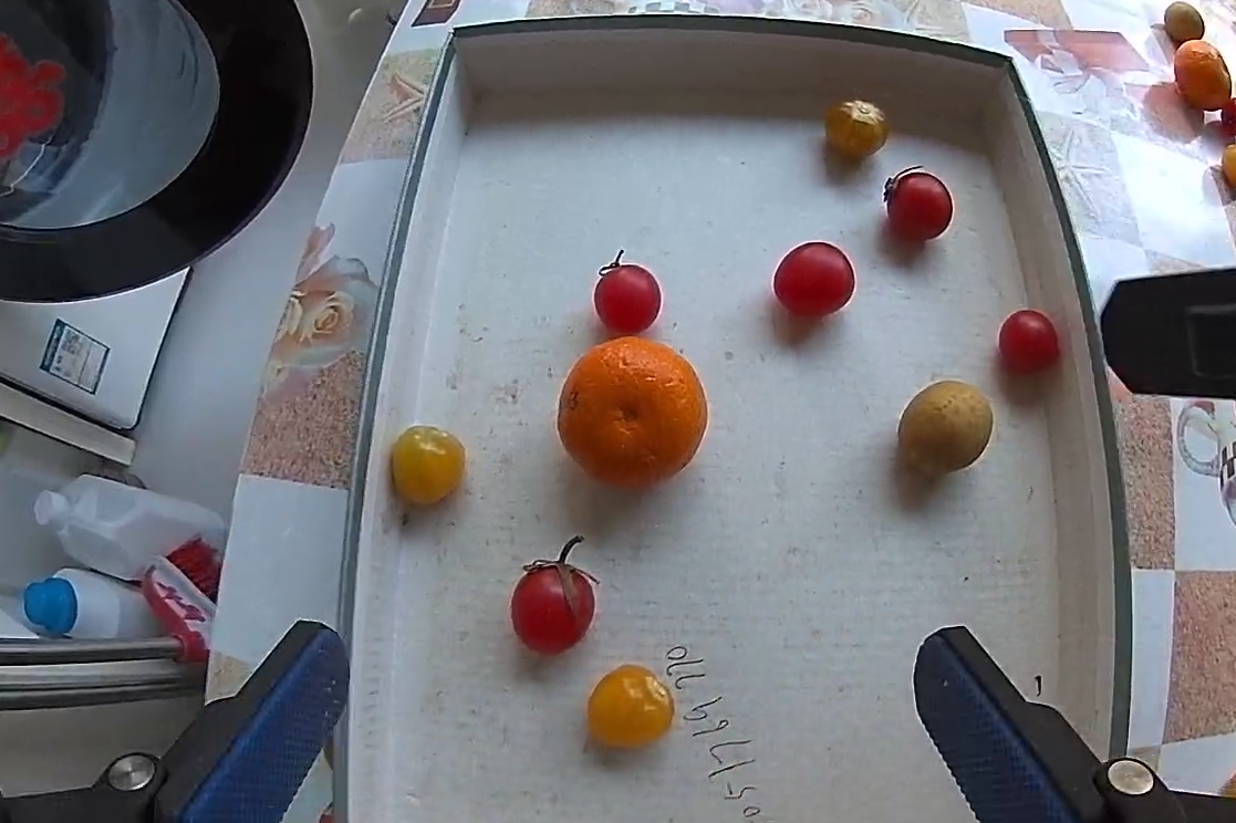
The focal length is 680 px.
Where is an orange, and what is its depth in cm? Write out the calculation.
Location: (630, 397)
Opposite edges: (565, 379), (699, 446)
Size in pixels = sqrt((699 - 565)^2 + (446 - 379)^2) = 150 px
True size ≈ 3.7 cm
Distance = focal length * true size / size in pixels = 680 * 3.7 / 150 = 16.8 cm
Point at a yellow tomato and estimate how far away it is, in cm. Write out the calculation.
Location: (427, 461)
Opposite edges: (427, 426), (427, 504)
Size in pixels = 504 - 426 = 78 px
True size ≈ 2.2 cm
Distance = focal length * true size / size in pixels = 680 * 2.2 / 78 = 19.2 cm
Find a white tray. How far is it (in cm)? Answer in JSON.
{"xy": [783, 582], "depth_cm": 18.2}
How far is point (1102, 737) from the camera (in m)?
0.142
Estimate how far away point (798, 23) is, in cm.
20.3
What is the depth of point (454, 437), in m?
0.200
